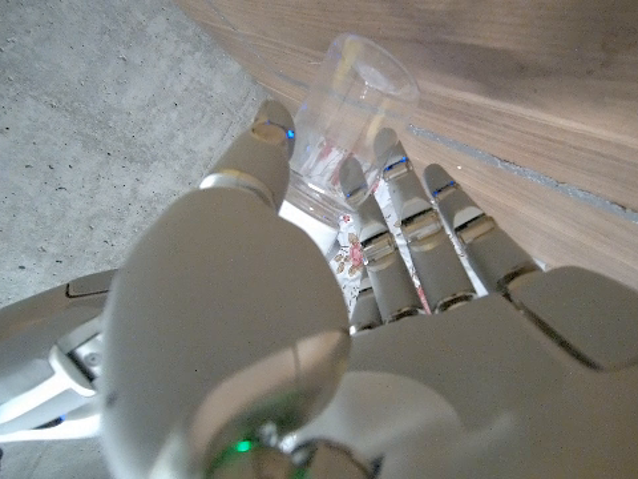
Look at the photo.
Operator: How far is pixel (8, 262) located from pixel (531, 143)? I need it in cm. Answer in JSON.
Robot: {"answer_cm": 89.0}
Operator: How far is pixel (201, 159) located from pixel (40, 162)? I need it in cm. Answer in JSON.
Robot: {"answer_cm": 28.0}
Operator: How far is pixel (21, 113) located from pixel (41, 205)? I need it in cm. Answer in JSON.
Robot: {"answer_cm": 15.8}
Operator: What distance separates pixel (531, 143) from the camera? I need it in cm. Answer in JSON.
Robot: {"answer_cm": 19.0}
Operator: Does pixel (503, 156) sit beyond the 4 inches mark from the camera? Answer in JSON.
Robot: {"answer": true}
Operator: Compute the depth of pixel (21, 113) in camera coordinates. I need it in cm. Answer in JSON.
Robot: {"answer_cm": 55.6}
